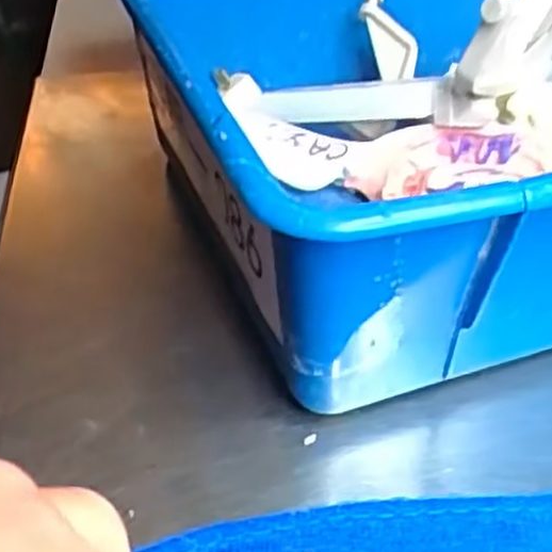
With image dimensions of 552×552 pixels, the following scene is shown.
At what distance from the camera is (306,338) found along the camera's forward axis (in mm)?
164

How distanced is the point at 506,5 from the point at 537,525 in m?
0.124

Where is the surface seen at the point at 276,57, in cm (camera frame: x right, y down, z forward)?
(0.0, -7.4, 27.9)

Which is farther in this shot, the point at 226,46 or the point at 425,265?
the point at 226,46

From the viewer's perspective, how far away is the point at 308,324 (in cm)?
16.1

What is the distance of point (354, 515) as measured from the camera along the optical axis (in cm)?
16.9

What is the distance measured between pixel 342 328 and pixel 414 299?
0.60 inches

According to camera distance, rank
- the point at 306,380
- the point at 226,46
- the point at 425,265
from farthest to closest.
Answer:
the point at 226,46
the point at 306,380
the point at 425,265

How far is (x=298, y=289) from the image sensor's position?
154mm

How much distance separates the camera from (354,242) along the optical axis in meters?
0.142

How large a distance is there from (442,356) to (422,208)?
0.178ft

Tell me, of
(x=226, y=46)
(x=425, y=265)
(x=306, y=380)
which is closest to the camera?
(x=425, y=265)

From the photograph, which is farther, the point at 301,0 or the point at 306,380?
the point at 301,0

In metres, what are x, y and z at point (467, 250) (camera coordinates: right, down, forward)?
(0.036, -0.005, 0.155)

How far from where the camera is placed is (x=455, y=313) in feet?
0.558

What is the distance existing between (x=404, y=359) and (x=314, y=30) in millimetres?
145

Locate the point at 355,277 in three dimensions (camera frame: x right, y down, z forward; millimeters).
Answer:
(15, 0, 151)

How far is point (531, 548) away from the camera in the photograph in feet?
0.529

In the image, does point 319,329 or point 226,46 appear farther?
point 226,46

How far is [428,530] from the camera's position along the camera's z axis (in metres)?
0.166

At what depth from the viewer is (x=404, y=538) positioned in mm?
165

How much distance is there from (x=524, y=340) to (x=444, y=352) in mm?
24

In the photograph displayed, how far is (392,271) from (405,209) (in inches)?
0.74
